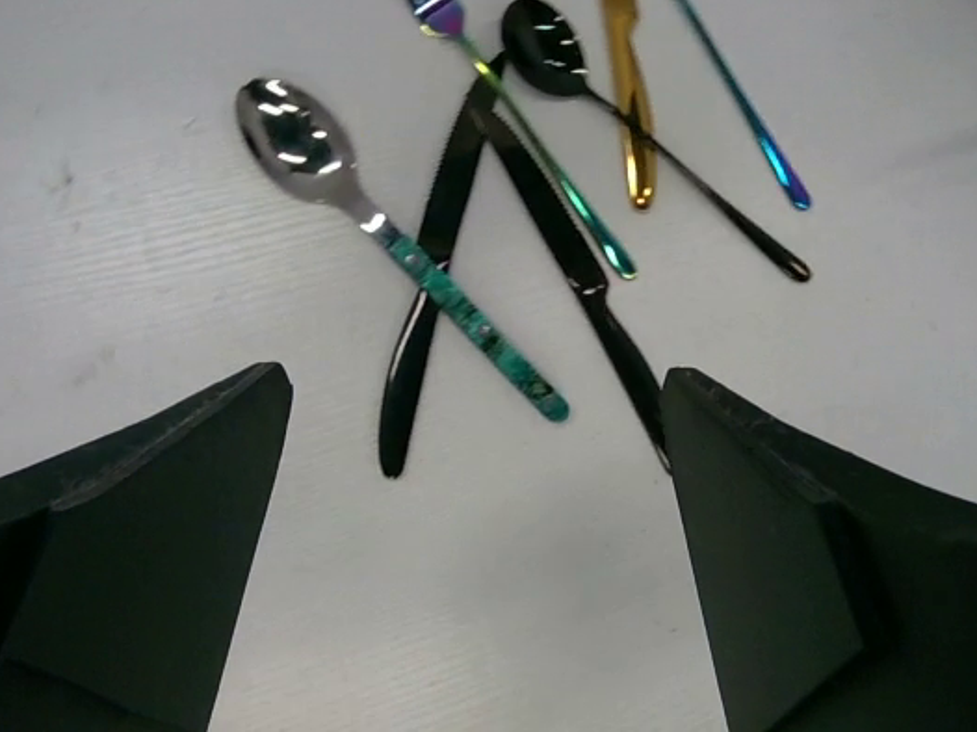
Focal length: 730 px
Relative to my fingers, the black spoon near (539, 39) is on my right.
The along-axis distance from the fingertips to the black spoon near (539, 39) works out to 24 centimeters.
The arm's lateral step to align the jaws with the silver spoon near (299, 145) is 9 centimeters to the left.
